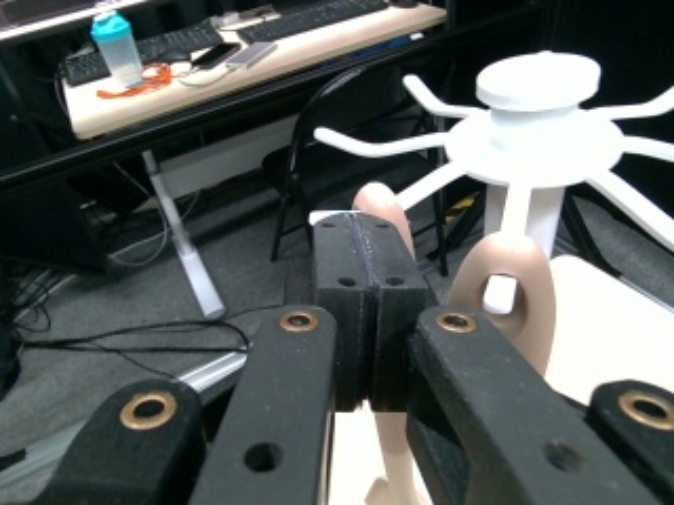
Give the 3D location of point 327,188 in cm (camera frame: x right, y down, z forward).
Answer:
(-2.7, -17.5, 124.9)

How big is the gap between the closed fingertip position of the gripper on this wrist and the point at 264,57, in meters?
1.19

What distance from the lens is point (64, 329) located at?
5.085ft

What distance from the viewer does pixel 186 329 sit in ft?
4.90

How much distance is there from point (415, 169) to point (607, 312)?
772mm

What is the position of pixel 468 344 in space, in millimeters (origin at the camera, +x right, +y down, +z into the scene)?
(20, 14, 72)

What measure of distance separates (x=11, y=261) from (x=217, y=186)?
0.90m

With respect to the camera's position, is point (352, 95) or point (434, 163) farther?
point (434, 163)

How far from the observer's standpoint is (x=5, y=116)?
116.4 centimetres

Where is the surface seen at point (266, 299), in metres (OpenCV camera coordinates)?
(-0.242, 0.162, 1.553)

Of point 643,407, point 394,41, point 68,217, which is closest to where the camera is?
point 643,407

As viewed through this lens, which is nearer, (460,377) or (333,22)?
(460,377)

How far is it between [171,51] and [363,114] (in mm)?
579

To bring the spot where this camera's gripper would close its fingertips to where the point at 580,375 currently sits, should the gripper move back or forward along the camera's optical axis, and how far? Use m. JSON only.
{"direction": "forward", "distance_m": 0.412}

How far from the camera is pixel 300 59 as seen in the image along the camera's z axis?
116.7cm

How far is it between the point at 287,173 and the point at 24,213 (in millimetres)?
1024

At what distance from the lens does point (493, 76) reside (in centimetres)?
11.2

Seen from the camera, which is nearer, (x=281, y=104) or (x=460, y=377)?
(x=460, y=377)

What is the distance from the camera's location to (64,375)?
1.40 meters

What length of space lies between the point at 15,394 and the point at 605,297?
1581mm

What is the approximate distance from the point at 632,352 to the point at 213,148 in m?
1.44

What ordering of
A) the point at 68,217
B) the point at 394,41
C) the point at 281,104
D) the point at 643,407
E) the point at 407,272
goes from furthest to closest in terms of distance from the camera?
the point at 68,217, the point at 394,41, the point at 281,104, the point at 407,272, the point at 643,407

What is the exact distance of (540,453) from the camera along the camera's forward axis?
51 mm

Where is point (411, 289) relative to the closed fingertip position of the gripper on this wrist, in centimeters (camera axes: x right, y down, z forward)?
(0.8, 0.5, -2.7)

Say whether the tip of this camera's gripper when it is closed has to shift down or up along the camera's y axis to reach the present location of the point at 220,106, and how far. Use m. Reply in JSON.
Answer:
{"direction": "up", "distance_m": 0.308}

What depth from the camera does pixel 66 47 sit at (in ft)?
4.33

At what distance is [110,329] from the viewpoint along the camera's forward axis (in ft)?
5.01
